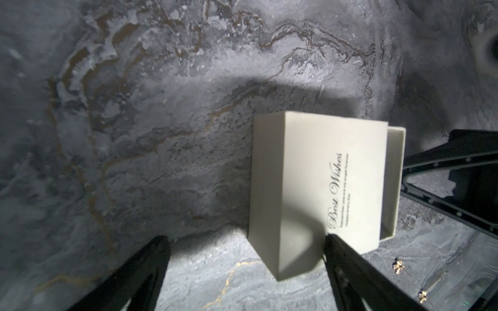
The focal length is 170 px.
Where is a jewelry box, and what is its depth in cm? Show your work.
Position in the image: (318, 175)
Endpoints: (323, 257), (330, 115)
Apparent size = √((330 − 323)² + (257 − 115)²) = 142 px
True size ≈ 6.7 cm
Distance from the camera = focal length × true size / apparent size = 170 × 6.7 / 142 = 8.0 cm
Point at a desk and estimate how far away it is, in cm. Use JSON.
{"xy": [135, 135], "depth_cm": 8.1}
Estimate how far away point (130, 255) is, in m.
0.084
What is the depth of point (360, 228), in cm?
9.9
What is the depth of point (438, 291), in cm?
21.4
